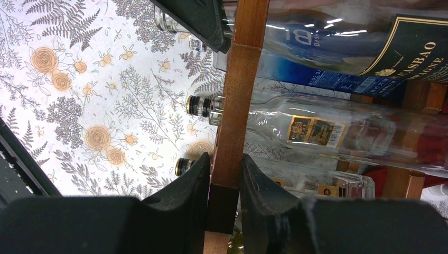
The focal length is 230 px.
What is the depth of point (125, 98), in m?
0.370
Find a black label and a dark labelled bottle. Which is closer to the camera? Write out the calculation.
Black label: at (412, 57), depth ~ 18.2 cm
Dark labelled bottle: at (366, 133), depth ~ 22.7 cm
Comparison: 18.2 < 22.7
Closer: black label
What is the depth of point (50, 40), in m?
0.358
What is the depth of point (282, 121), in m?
0.230
